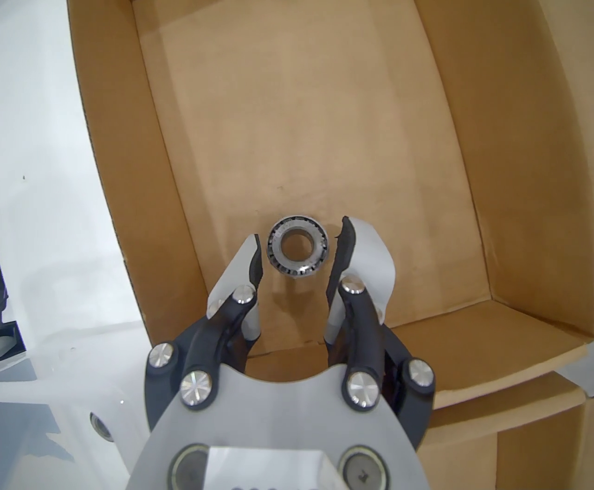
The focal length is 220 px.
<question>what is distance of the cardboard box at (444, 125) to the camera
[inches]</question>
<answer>Its depth is about 5.5 in.</answer>
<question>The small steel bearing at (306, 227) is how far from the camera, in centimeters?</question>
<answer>Depth: 13.3 cm.</answer>
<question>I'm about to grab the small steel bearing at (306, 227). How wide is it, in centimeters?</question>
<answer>Probably around 3.6 cm.</answer>
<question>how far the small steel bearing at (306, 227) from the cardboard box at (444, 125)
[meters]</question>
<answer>Roughly 0.114 m in a straight line.</answer>
